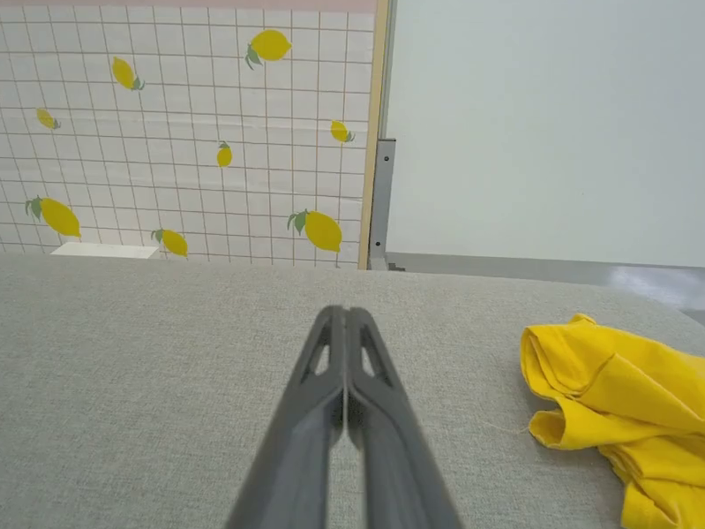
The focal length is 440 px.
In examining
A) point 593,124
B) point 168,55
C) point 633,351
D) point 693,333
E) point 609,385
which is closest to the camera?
point 609,385

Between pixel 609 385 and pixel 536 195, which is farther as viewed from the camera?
pixel 536 195

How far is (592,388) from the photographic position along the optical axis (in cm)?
24.3

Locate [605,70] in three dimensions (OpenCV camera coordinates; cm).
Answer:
(54.9, -42.0, 97.5)

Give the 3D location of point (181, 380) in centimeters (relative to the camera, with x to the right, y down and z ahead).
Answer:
(-11.0, 7.5, 27.4)

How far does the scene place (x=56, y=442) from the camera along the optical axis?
0.222m

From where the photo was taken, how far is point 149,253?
0.947 metres

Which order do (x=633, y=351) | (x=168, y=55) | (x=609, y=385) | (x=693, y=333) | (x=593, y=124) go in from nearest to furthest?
(x=609, y=385) → (x=633, y=351) → (x=693, y=333) → (x=168, y=55) → (x=593, y=124)

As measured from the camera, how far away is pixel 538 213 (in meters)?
1.119

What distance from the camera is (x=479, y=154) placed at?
1.055 m

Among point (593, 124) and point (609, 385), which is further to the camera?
point (593, 124)

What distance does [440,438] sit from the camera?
248 millimetres

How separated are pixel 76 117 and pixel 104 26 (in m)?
0.189

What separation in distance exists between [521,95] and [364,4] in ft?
1.403

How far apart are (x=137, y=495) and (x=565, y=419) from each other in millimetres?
221

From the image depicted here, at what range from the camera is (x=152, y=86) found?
81.9cm

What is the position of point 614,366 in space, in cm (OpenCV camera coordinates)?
(13.9, 5.5, 23.5)

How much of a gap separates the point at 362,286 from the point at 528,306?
0.153 m

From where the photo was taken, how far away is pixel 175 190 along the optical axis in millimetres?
913

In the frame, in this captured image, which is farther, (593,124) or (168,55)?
(593,124)

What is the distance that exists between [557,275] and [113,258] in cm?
111.9

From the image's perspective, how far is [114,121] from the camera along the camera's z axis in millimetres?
848

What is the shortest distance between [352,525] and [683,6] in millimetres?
1189
